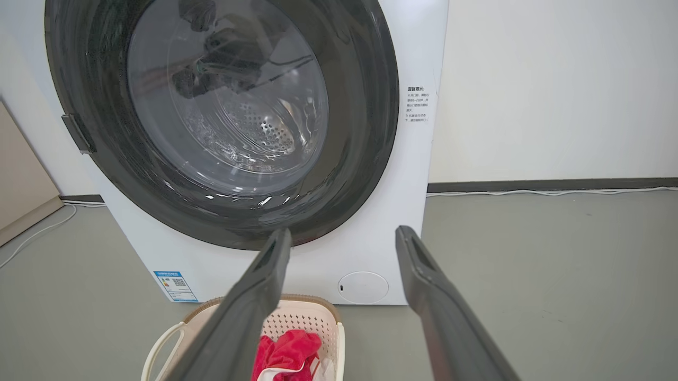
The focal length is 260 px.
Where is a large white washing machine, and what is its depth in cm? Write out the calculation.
Location: (248, 105)
Edge pixels: (82, 152), (429, 152)
Apparent span = 429 - 82 = 347 px
Actual span ≈ 53.0 cm
Distance = focal length * actual span / apparent span = 260 * 53.0 / 347 = 39.7 cm
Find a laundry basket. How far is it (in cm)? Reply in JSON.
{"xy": [304, 313], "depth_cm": 48.1}
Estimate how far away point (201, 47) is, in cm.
37.2
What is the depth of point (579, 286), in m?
0.57
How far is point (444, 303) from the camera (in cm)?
6.9
